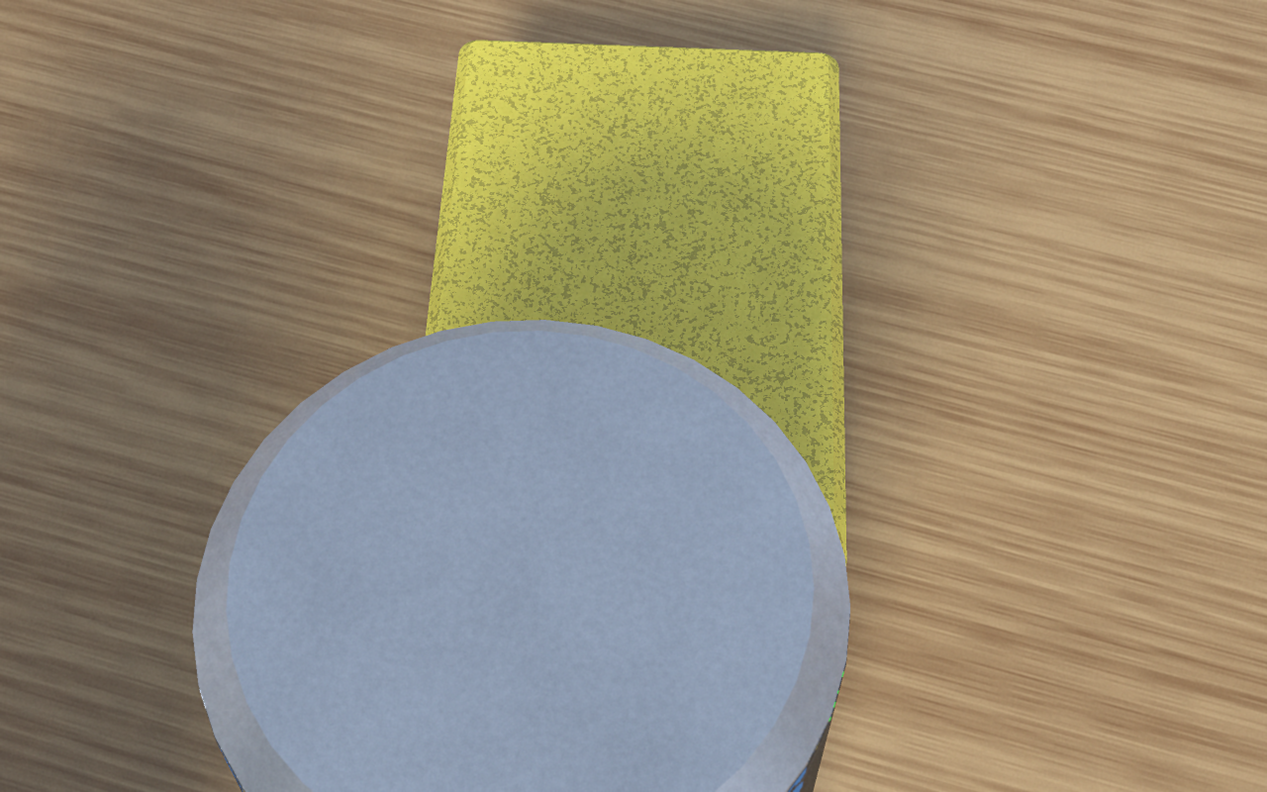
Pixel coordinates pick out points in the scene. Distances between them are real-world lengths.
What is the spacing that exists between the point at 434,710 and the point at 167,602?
0.151 meters

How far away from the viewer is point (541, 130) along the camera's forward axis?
324mm

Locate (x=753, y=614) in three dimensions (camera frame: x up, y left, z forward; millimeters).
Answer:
(-21, -12, 186)

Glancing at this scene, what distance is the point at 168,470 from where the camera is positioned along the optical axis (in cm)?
33.2

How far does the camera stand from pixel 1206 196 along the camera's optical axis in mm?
365

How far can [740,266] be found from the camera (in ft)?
1.017

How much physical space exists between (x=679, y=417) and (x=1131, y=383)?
6.65 inches

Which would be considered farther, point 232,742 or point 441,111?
point 441,111

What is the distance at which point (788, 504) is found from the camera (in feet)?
0.630

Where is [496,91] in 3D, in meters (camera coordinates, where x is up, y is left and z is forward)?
(0.053, 0.024, 0.329)

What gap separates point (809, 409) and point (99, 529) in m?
0.125

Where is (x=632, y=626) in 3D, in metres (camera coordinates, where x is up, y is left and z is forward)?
(-0.022, 0.000, 0.185)

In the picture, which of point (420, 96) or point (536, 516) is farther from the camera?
point (420, 96)

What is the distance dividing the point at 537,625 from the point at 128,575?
0.157 m

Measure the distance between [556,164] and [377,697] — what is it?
0.156 metres

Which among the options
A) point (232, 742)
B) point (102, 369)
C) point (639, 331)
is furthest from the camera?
point (102, 369)

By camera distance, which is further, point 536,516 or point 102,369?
point 102,369

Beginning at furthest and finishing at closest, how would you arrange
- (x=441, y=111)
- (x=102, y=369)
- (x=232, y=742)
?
(x=441, y=111) → (x=102, y=369) → (x=232, y=742)

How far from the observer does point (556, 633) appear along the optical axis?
0.185 meters

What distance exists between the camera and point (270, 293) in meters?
0.352

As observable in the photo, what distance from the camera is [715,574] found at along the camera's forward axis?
18.8cm

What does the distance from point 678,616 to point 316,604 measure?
0.036 metres

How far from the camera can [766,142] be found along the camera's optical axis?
1.061 ft
